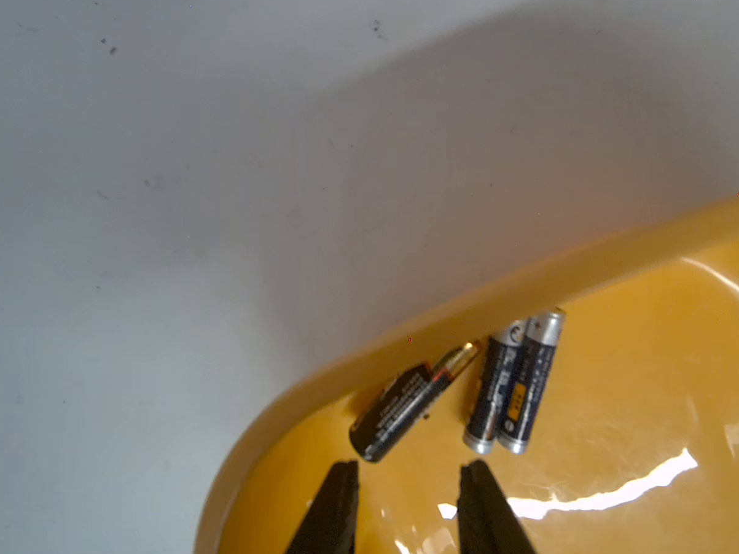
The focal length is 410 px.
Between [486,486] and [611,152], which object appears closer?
[486,486]

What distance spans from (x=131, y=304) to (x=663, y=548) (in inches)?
7.71

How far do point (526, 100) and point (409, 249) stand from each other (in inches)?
2.19

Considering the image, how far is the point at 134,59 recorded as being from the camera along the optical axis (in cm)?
14.4

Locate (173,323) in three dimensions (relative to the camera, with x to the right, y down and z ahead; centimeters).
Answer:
(-6.9, 1.5, 15.8)

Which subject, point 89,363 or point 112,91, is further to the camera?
point 89,363

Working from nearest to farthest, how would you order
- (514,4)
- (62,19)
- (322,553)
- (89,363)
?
(322,553) < (514,4) < (62,19) < (89,363)

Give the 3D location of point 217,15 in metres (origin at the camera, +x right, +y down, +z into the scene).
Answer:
(-0.049, -0.080, 0.134)

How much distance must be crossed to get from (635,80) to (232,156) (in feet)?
0.42

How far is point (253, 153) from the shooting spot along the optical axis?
140 mm

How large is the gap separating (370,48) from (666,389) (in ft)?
0.44

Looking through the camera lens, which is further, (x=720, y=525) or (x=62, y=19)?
(x=62, y=19)

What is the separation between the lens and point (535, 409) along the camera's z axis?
0.12m

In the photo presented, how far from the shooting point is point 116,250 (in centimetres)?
15.8

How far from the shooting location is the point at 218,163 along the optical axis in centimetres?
14.3

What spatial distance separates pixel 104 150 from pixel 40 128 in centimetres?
2.6

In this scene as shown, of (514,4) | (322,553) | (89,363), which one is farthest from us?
(89,363)

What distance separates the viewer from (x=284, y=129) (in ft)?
0.45

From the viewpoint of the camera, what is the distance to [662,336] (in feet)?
0.39

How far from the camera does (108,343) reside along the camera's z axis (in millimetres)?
165

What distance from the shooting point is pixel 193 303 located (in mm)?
154

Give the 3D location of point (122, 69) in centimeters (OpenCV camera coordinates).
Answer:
(-8.3, -6.7, 14.5)
